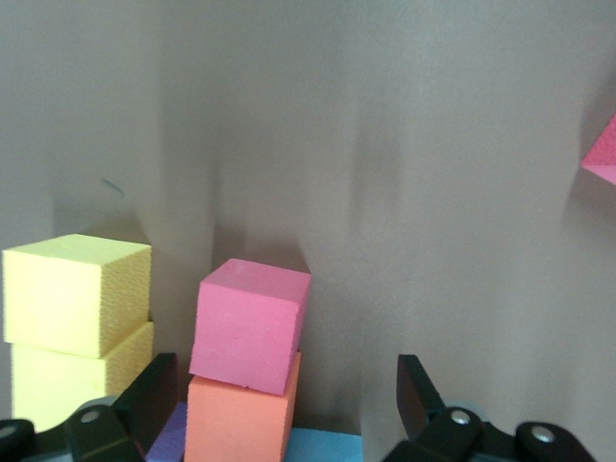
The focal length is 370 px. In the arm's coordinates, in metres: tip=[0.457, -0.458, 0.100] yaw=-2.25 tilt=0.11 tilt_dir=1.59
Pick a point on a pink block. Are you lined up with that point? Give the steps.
Pink block: pixel (251, 305)
Where the gripper would land: (302, 323)
Error right in the image ≈ -0.028 m
Error up in the image ≈ 0.015 m
Image right, in the arm's axes = (cos(yaw), sin(yaw)) = (cos(-2.25), sin(-2.25)) = (-0.628, -0.778)
Image up, in the arm's axes = (-sin(yaw), cos(yaw)) = (0.778, -0.628)
Move = error right · image right + error up · image up = -0.028 · (-0.628, -0.778) + 0.015 · (0.778, -0.628) = (0.029, 0.012) m
Target = tip + move = (0.457, -0.458) + (0.029, 0.012) = (0.486, -0.446) m
Distance to move = √(0.029² + 0.012²) = 0.031 m
Lined up (within 0.02 m)? 0.031 ≥ 0.02, so no
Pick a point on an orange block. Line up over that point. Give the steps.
Orange block: pixel (236, 423)
Where the gripper would land: (302, 323)
Error right in the image ≈ -0.040 m
Error up in the image ≈ -0.059 m
Image right, in the arm's axes = (cos(yaw), sin(yaw)) = (cos(-2.25), sin(-2.25)) = (-0.628, -0.778)
Image up, in the arm's axes = (-sin(yaw), cos(yaw)) = (0.778, -0.628)
Move = error right · image right + error up · image up = -0.040 · (-0.628, -0.778) + (-0.059) · (0.778, -0.628) = (-0.021, 0.068) m
Target = tip + move = (0.457, -0.458) + (-0.021, 0.068) = (0.436, -0.390) m
Distance to move = √((-0.021)² + 0.068²) = 0.071 m
Lined up to begin with (within 0.02 m)? 0.071 ≥ 0.02, so no
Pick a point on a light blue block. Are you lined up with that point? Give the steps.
Light blue block: pixel (309, 445)
Where the gripper would land: (302, 323)
Error right in the image ≈ -0.001 m
Error up in the image ≈ -0.109 m
Image right, in the arm's axes = (cos(yaw), sin(yaw)) = (cos(-2.25), sin(-2.25)) = (-0.628, -0.778)
Image up, in the arm's axes = (-sin(yaw), cos(yaw)) = (0.778, -0.628)
Move = error right · image right + error up · image up = -0.001 · (-0.628, -0.778) + (-0.109) · (0.778, -0.628) = (-0.084, 0.069) m
Target = tip + move = (0.457, -0.458) + (-0.084, 0.069) = (0.373, -0.389) m
Distance to move = √((-0.084)² + 0.069²) = 0.109 m
Lined up (within 0.02 m)? 0.109 ≥ 0.02, so no
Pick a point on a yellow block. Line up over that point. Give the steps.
Yellow block: pixel (75, 288)
Where the gripper would land: (302, 323)
Error right in the image ≈ -0.136 m
Error up in the image ≈ 0.023 m
Image right, in the arm's axes = (cos(yaw), sin(yaw)) = (cos(-2.25), sin(-2.25)) = (-0.628, -0.778)
Image up, in the arm's axes = (-sin(yaw), cos(yaw)) = (0.778, -0.628)
Move = error right · image right + error up · image up = -0.136 · (-0.628, -0.778) + 0.023 · (0.778, -0.628) = (0.103, 0.091) m
Target = tip + move = (0.457, -0.458) + (0.103, 0.091) = (0.560, -0.367) m
Distance to move = √(0.103² + 0.091²) = 0.137 m
Lined up to begin with (within 0.02 m)? 0.137 ≥ 0.02, so no
